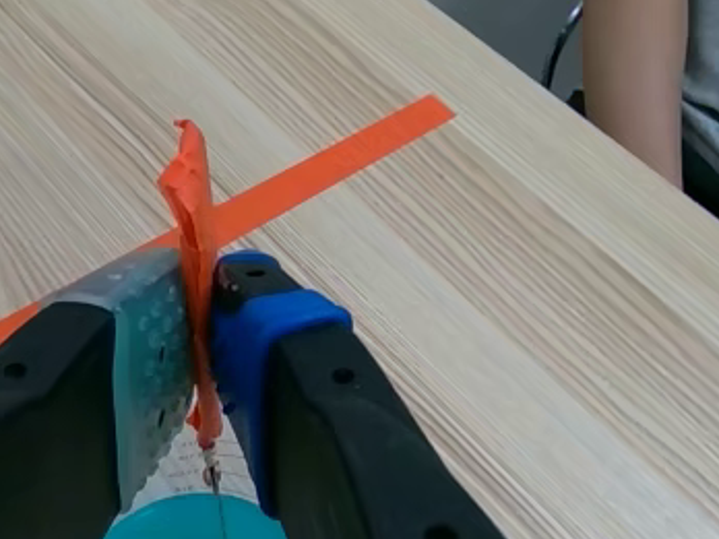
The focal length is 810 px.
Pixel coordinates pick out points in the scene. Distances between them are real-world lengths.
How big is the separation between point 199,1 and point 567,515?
0.33 metres

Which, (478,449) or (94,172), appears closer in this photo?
(478,449)

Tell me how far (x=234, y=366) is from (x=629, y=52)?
0.61m

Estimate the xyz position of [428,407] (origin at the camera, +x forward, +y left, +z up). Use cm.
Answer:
(32.6, -2.7, -5.5)

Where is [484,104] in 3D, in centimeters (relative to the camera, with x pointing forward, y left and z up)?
(44.7, -6.7, 9.0)

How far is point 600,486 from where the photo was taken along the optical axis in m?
0.32

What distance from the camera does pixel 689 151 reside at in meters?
0.66

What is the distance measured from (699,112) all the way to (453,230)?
14.37 inches

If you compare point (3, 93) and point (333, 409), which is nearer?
point (333, 409)

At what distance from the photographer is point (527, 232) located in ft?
1.30

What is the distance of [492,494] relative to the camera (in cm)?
31.0

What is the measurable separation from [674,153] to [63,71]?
1.483 ft

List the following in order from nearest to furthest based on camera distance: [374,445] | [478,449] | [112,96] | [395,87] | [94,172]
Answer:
[374,445], [478,449], [94,172], [112,96], [395,87]

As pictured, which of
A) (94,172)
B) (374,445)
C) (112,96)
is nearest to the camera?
(374,445)

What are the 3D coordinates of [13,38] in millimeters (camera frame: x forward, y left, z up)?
(399, 178, 119)

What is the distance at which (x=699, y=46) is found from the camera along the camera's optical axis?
68.0cm

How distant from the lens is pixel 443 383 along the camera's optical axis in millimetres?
334

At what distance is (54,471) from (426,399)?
251 mm

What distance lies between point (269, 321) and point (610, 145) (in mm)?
384

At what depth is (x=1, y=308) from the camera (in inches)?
12.09

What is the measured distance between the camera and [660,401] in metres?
0.35

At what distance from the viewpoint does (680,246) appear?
1.359ft

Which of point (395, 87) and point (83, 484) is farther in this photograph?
point (395, 87)
